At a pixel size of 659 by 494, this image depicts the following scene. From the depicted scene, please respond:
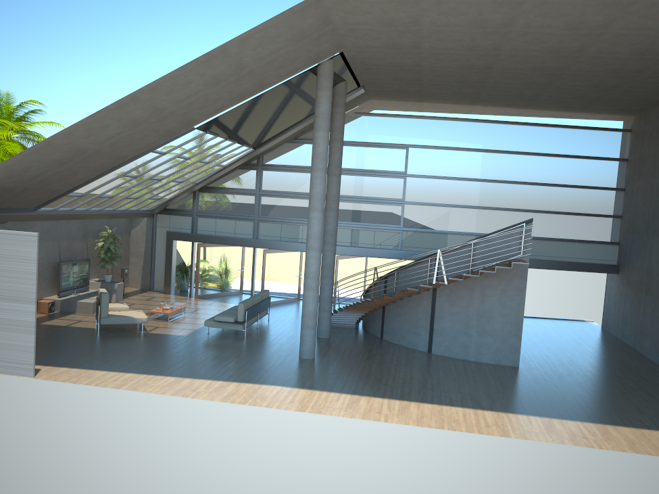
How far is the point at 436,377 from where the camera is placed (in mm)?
13259

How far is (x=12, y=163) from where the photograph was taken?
37.5 ft

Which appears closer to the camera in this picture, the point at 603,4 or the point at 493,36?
the point at 603,4

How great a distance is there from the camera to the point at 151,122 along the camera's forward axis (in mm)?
12604

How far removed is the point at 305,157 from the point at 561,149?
8.45 metres

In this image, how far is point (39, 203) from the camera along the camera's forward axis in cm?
1468

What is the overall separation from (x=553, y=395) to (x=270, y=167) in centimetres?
1190

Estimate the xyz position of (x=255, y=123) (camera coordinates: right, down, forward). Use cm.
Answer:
(-198, -332, 1610)

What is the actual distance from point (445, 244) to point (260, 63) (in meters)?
10.1

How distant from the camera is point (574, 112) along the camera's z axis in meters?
19.5

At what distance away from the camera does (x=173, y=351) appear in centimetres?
1390

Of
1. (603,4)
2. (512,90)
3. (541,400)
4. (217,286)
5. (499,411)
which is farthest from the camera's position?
(217,286)

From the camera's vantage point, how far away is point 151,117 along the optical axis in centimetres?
1232

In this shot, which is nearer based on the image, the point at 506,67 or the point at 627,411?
the point at 627,411

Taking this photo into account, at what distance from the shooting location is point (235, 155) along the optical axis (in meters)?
18.7

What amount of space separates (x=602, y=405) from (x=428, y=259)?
4702 mm

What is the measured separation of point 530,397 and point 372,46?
811cm

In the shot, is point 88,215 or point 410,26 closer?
point 410,26

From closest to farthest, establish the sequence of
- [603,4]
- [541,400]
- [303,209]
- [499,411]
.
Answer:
[603,4]
[499,411]
[541,400]
[303,209]

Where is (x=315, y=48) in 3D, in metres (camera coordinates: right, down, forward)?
(-0.30, -4.16, 12.57)

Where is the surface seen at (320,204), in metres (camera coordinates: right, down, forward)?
(-0.20, -0.98, 13.85)

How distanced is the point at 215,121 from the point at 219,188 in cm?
692

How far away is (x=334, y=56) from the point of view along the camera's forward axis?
13.6 metres
